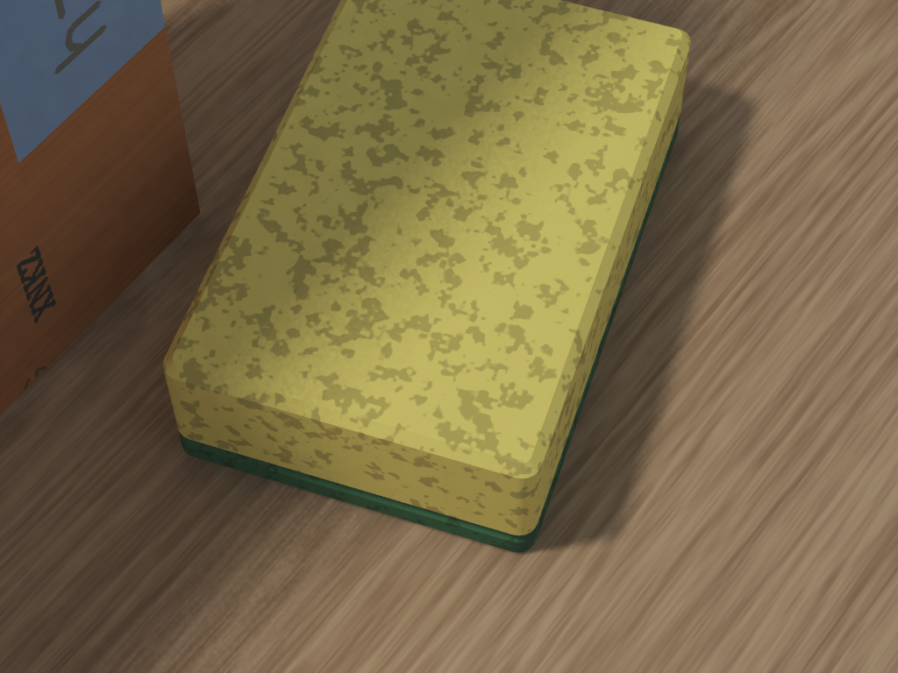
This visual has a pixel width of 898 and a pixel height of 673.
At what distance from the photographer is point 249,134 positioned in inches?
16.88

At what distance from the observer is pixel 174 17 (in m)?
0.45

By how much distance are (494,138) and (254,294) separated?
59 mm

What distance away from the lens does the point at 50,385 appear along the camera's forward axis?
1.290 ft

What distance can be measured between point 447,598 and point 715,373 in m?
0.07

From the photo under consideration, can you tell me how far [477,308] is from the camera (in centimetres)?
36.4

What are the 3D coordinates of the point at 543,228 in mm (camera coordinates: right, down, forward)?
(18, -21, 374)

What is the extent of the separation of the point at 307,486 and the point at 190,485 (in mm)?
23

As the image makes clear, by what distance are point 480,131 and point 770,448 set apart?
0.09m

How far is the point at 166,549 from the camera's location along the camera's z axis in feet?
1.22

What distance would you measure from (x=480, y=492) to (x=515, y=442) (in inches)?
0.54

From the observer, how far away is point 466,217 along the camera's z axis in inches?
14.79

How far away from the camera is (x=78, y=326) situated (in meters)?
0.40

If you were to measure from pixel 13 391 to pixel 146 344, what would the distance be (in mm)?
29

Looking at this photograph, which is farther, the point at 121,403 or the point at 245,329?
the point at 121,403

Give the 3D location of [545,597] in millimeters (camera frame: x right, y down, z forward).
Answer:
(18, 49, 367)

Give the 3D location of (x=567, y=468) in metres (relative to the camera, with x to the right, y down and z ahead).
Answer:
(0.023, 0.026, 0.382)

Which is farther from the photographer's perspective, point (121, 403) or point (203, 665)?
point (121, 403)

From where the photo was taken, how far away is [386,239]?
373 mm

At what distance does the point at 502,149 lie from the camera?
1.263ft
